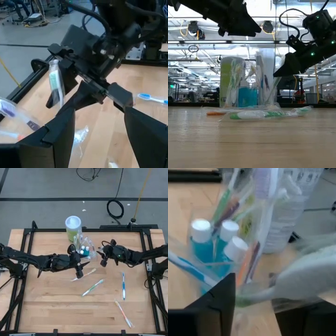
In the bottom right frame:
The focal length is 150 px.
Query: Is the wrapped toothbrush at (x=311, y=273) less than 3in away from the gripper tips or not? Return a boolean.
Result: true
